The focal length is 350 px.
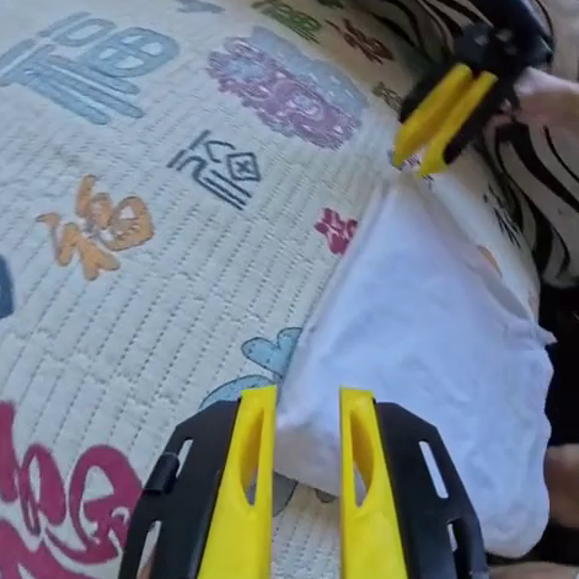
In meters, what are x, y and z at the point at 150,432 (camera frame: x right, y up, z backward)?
(-0.076, -0.072, -0.165)

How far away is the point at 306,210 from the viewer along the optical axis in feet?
0.888

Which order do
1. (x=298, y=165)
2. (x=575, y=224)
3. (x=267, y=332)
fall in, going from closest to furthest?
(x=267, y=332) → (x=298, y=165) → (x=575, y=224)

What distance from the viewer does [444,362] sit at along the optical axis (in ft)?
0.910

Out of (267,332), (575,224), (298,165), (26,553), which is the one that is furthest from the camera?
(575,224)

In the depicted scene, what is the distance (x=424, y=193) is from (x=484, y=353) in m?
0.179

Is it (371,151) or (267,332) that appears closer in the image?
(267,332)

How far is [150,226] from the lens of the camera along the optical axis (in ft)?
0.680

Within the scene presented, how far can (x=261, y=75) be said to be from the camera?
0.310 meters

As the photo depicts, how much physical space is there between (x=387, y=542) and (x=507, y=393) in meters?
0.333

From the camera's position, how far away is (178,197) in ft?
0.731

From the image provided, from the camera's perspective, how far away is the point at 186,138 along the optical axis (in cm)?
24.3

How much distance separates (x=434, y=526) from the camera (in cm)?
5.9

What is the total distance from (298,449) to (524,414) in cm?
29.8

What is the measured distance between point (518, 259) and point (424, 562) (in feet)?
1.626

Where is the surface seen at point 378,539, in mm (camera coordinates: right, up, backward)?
(19, -51, -58)

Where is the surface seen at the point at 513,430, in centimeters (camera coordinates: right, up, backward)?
(23.7, -13.6, -29.5)

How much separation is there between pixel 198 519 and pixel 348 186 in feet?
0.950

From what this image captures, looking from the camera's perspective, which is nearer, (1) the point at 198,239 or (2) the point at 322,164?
(1) the point at 198,239

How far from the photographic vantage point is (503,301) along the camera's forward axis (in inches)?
14.10

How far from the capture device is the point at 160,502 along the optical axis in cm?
6.9

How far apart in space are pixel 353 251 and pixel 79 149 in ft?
0.684

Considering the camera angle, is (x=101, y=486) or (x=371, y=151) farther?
(x=371, y=151)
